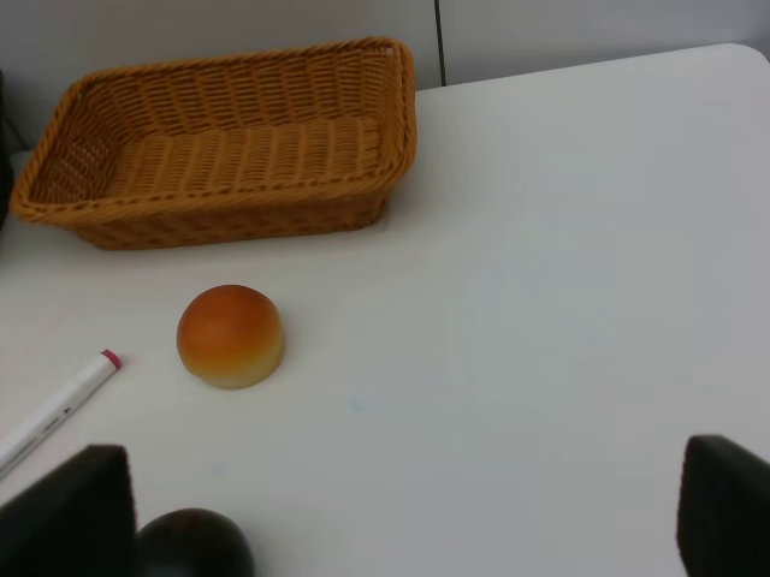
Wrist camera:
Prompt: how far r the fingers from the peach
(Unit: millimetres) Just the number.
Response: 331

